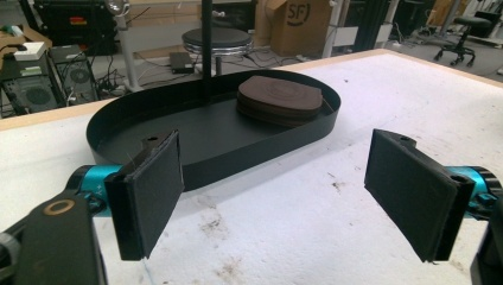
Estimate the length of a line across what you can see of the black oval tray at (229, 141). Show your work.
Physical span ~ 28.2 cm
Edges: (92, 155), (339, 105)
Apparent span = sqrt((339 - 92)**2 + (155 - 105)**2) = 252 px
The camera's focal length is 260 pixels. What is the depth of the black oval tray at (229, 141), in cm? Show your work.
Distance from the camera = focal length * physical span / apparent span = 260 * 28.2 / 252 = 29.1 cm
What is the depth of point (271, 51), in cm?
274.2
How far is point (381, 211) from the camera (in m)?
0.219
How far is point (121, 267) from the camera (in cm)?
16.6
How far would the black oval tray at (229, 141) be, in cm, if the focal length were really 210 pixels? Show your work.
Distance from the camera = focal length * physical span / apparent span = 210 * 28.2 / 252 = 23.5 cm
